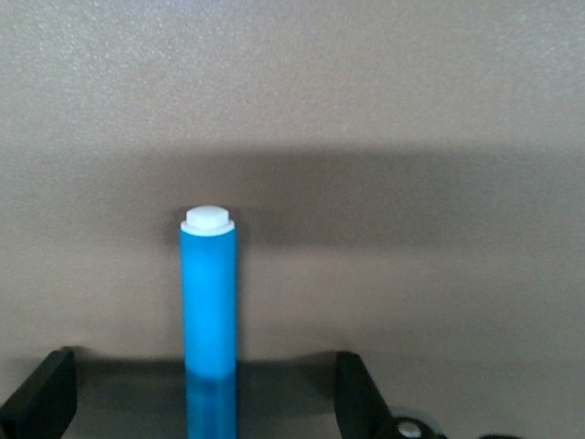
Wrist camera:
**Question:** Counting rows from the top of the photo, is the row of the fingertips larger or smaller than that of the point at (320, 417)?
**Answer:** smaller

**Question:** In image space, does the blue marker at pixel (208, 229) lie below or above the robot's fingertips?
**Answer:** above

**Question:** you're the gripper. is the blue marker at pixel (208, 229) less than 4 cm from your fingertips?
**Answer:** no

